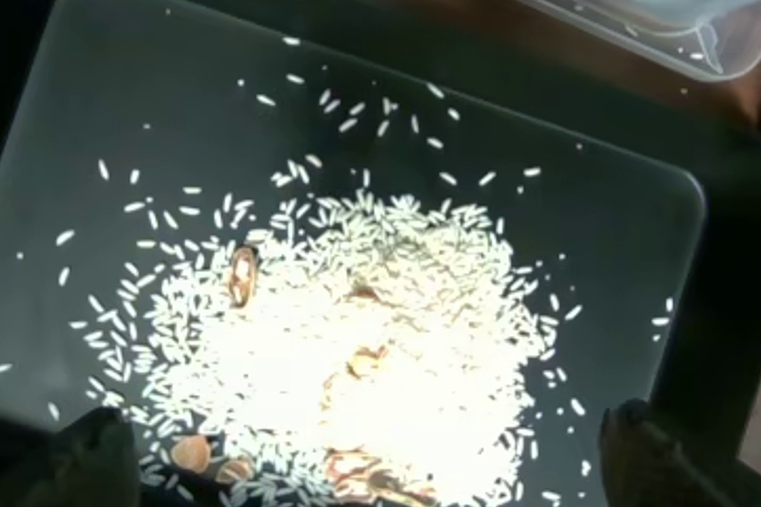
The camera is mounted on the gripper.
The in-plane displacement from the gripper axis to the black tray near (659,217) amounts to 110 mm right and 45 mm down.
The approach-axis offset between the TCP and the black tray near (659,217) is 153 mm.
